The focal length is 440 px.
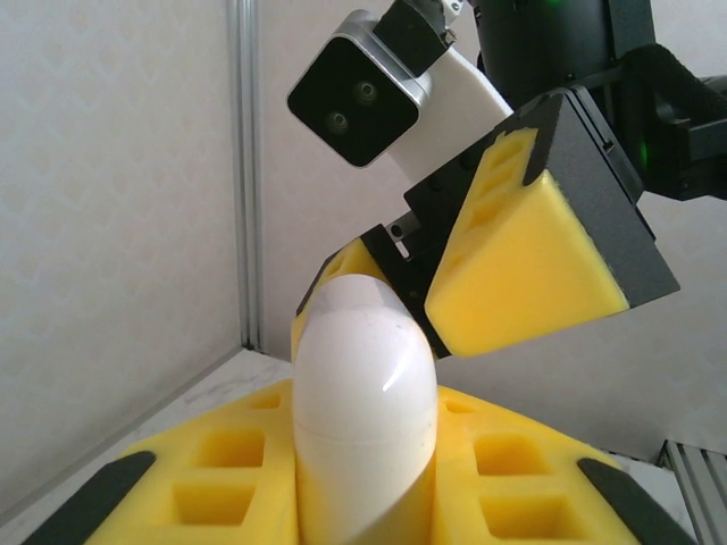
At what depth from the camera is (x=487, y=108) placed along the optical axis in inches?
6.41

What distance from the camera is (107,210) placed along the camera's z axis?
544mm

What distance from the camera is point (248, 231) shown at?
2.641 feet

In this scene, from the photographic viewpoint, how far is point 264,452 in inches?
2.39

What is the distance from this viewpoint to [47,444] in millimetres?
530

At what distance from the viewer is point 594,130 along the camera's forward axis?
13.2 centimetres

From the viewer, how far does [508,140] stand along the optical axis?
0.127 metres

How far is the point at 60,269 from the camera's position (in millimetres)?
502

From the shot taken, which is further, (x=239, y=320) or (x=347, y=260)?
(x=239, y=320)

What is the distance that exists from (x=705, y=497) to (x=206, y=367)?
29.68 inches

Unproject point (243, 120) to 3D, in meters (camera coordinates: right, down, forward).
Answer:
(-0.196, -0.251, 0.736)

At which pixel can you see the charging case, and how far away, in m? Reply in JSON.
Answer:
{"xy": [366, 397], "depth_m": 0.056}

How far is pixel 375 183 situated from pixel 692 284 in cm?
46.5

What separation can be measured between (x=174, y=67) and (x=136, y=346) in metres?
0.394

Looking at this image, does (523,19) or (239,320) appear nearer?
(523,19)

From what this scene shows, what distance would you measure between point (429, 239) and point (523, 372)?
0.601 meters

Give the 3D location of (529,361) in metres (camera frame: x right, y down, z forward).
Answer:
(0.267, 0.143, 0.700)

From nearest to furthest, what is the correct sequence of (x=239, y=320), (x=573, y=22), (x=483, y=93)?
(x=483, y=93) < (x=573, y=22) < (x=239, y=320)
